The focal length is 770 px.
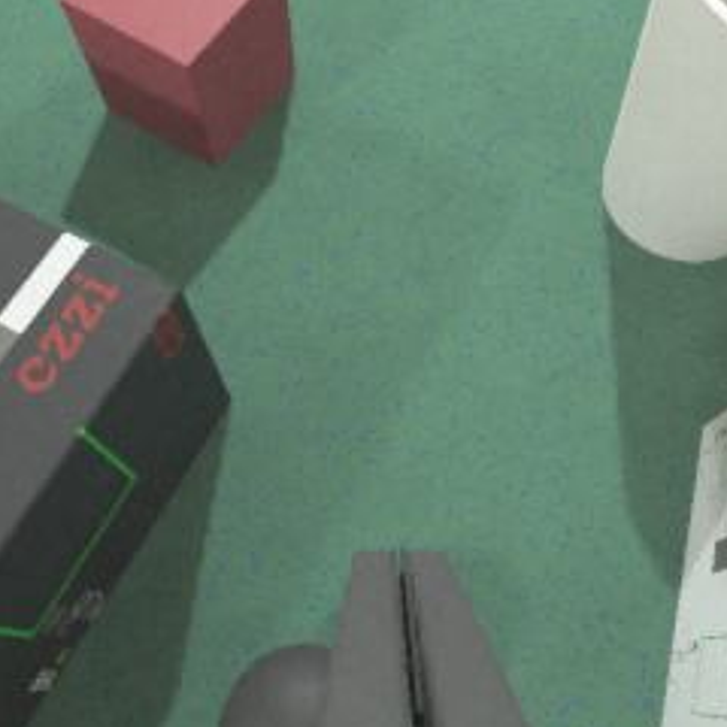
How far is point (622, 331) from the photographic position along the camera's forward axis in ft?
0.827

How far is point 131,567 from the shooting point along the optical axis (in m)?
0.221

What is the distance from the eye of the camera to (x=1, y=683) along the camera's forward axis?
0.177m

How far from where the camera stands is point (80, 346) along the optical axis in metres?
0.165

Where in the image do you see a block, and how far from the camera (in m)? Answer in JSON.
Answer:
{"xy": [186, 31], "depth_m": 0.233}
